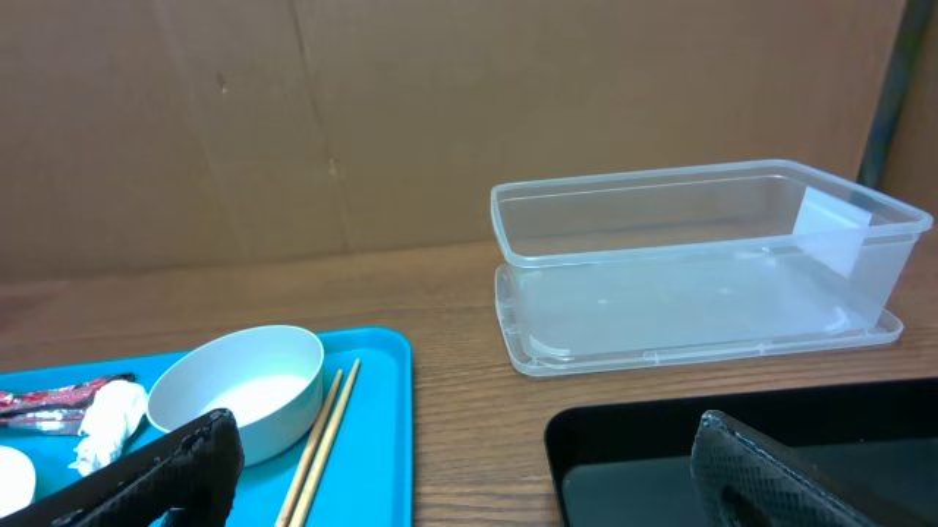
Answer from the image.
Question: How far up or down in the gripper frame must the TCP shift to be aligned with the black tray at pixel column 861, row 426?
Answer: down by 14.6 centimetres

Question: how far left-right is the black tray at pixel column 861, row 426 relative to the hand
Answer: right by 24.8 centimetres

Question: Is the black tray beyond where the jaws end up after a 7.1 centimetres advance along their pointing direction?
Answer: yes

